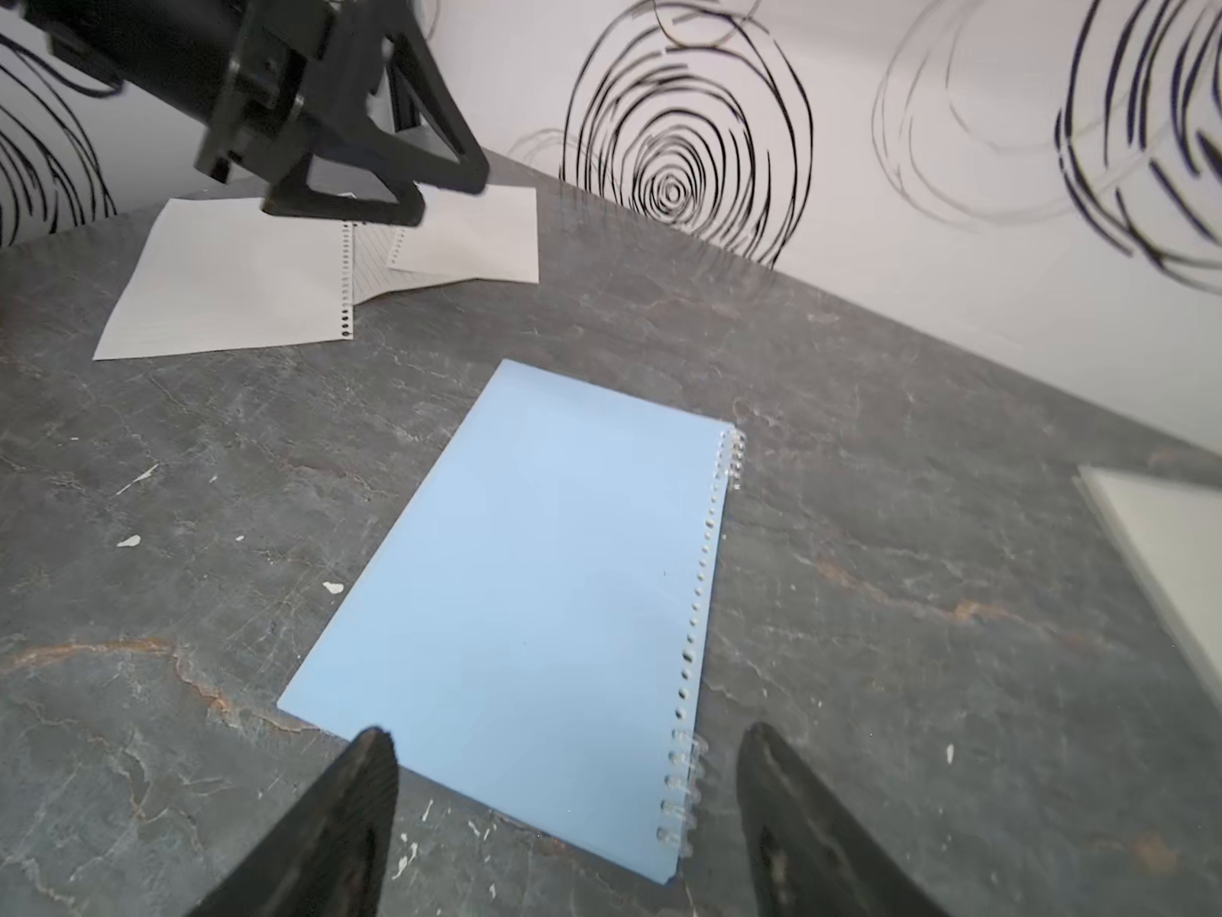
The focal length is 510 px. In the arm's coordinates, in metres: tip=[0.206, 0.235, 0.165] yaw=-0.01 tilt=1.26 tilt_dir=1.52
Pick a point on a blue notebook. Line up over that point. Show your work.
Blue notebook: pixel (514, 638)
Where the gripper would land: (526, 889)
Gap right in the picture ~ -0.012 m
Gap up in the picture ~ 0.096 m
Picture right, in the arm's axes = (cos(yaw), sin(yaw)) = (cos(-0.01), sin(-0.01)) = (1.000, -0.010)
Picture up, in the arm's axes = (-sin(yaw), cos(yaw)) = (0.010, 1.000)
Move = gap right * picture right + gap up * picture up = -0.012 * (1.000, -0.010) + 0.096 * (0.010, 1.000) = (-0.011, 0.096) m
New position = tip + move = (0.206, 0.235) + (-0.011, 0.096) = (0.195, 0.331) m
Length of the move = sqrt((-0.011)**2 + 0.096**2) = 0.097 m
Lined up before moving (within 0.02 m)? 0.097 >= 0.02, so no
